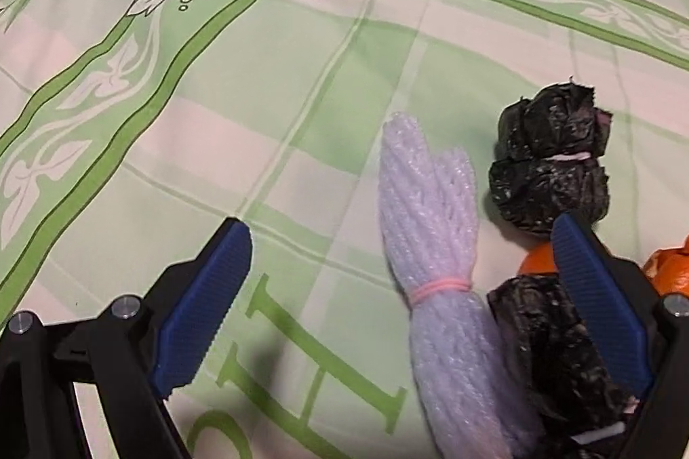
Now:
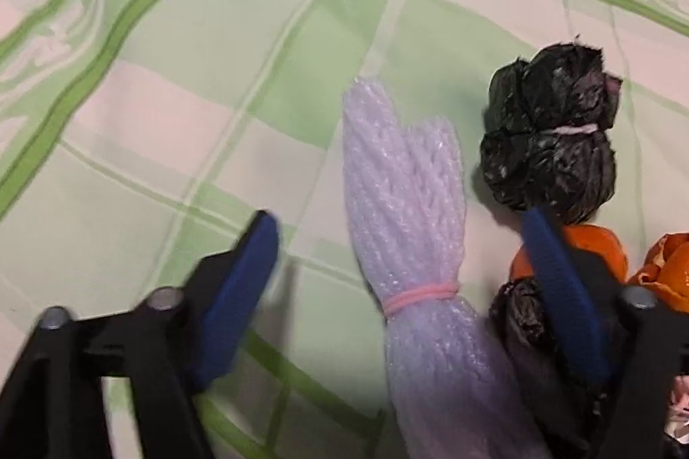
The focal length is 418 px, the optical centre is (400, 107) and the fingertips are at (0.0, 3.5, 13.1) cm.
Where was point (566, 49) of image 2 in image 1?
[563, 88]
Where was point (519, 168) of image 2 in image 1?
[521, 190]
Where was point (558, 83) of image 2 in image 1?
[554, 118]
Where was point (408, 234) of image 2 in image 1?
[435, 235]
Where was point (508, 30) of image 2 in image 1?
[517, 72]
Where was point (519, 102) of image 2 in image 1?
[521, 135]
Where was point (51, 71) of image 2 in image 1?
[112, 102]
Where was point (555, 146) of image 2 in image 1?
[551, 171]
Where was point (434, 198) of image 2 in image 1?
[453, 213]
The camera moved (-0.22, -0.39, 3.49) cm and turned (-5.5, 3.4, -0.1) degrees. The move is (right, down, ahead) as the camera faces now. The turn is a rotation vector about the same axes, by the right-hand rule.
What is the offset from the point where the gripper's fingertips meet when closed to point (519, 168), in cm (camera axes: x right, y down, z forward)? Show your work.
Same point in image 1: (521, 190)
Lens distortion: small
With the camera's turn undone = (521, 190) rotated by (5.5, -3.4, 0.1) degrees = (493, 148)
Disparity in x = 493 - 519 = -26 px
Pixels from centre = 493 - 400 = 93 px
Depth = (focal length * move right - pixels from centre * move ahead) / disparity = (418 * (-0.22) - 93 * 3.49) / (-26) = (-91.96 - 324.57) / (-26) = -416.53 / (-26) = 16.0 cm
Right of the camera: about 4.7 cm
Down from the camera: about 2.4 cm
Offset = (right, down, depth) - fingertips = (4.7, 2.4, 16.0) - (0.0, 3.5, 13.1) = (4.7, -1.1, 2.9) cm
Between the fingers? no
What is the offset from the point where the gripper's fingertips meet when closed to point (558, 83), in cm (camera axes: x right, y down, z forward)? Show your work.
Same point in image 1: (554, 118)
Lens distortion: small
With the camera's turn undone = (554, 118) rotated by (5.5, -3.4, 0.1) degrees = (527, 78)
Disparity in x = 527 - 558 = -31 px
Pixels from centre = 527 - 400 = 127 px
Depth = (focal length * move right - pixels from centre * move ahead) / disparity = (418 * (-0.22) - 127 * 3.49) / (-31) = (-91.96 - 443.23) / (-31) = -535.19 / (-31) = 17.3 cm
Right of the camera: about 6.9 cm
Down from the camera: about -1.1 cm
Offset = (right, down, depth) - fingertips = (6.9, -1.1, 17.3) - (0.0, 3.5, 13.1) = (6.9, -4.6, 4.2) cm
Between the fingers? no
